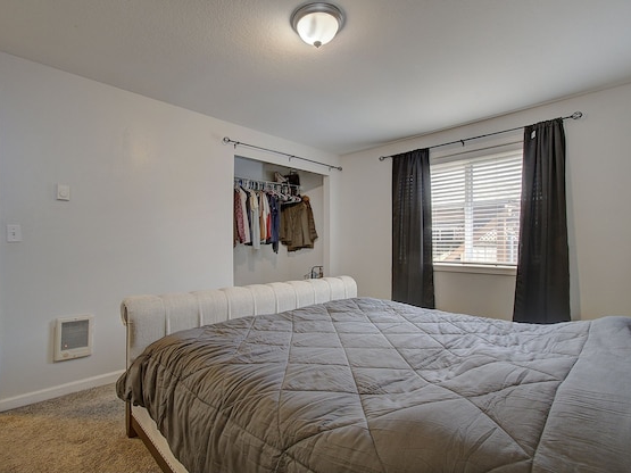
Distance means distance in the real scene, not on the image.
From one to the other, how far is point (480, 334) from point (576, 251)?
1.70 meters

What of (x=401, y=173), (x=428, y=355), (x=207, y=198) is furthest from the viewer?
(x=401, y=173)

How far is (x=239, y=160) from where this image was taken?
13.7 feet

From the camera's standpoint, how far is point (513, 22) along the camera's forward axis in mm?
1711

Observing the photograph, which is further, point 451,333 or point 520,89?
point 520,89

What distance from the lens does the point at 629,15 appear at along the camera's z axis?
169 centimetres

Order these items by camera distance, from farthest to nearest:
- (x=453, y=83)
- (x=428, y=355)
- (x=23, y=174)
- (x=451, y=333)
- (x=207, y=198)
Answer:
(x=207, y=198), (x=453, y=83), (x=23, y=174), (x=451, y=333), (x=428, y=355)

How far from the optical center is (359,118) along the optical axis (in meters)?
2.97

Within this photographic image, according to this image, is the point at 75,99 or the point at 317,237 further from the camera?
the point at 317,237

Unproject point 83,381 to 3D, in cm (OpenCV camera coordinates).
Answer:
(-167, 104, 213)

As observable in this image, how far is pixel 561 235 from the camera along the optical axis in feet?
8.39

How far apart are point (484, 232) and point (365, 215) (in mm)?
1324

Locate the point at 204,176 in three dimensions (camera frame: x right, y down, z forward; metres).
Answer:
(-1.05, -0.56, 2.85)

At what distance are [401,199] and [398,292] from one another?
40.7 inches

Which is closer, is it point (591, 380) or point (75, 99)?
point (591, 380)

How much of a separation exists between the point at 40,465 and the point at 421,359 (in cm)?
178

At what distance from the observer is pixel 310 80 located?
7.39ft

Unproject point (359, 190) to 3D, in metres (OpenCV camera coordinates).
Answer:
(0.55, -0.59, 4.00)

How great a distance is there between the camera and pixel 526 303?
2688 millimetres

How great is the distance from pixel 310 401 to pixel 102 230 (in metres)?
2.20

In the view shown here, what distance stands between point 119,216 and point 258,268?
218cm

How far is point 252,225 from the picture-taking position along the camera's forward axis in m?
3.60

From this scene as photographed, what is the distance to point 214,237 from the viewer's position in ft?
9.63
